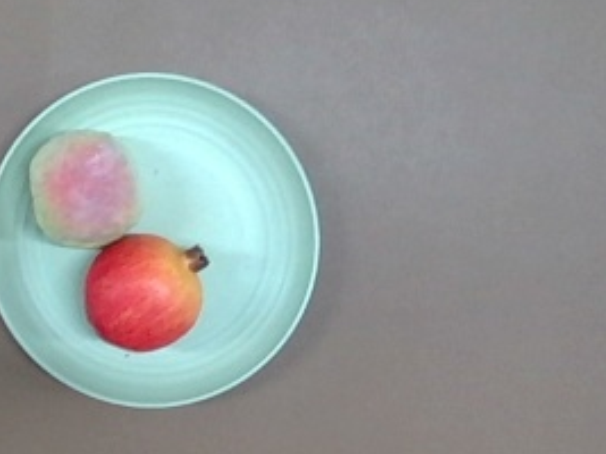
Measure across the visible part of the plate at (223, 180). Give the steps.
Physical size ≈ 23.1 cm
Opposite edges: (152, 73), (152, 407)
Size in pixels = 407 − 73 = 334 px
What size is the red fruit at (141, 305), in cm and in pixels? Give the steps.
Physical size ≈ 7.8 cm
Opposite edges: (135, 350), (152, 233)
Size in pixels = √((152 − 135)² + (350 − 233)²) = 118 px
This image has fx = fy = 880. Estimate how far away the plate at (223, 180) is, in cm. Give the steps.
Distance from the camera = focal length × physical size ÷ size in pixels = 880 × 23.1 ÷ 334 = 60.9 cm
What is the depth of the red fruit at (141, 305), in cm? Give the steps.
Distance from the camera = focal length × physical size ÷ size in pixels = 880 × 7.8 ÷ 118 = 58.2 cm
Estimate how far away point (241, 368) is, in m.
0.627
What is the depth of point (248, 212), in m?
0.623
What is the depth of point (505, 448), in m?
0.673
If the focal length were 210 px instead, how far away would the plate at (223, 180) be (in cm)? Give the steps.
Distance from the camera = focal length × physical size ÷ size in pixels = 210 × 23.1 ÷ 334 = 14.5 cm
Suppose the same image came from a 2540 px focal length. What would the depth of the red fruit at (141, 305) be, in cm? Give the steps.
Distance from the camera = focal length × physical size ÷ size in pixels = 2540 × 7.8 ÷ 118 = 167.9 cm
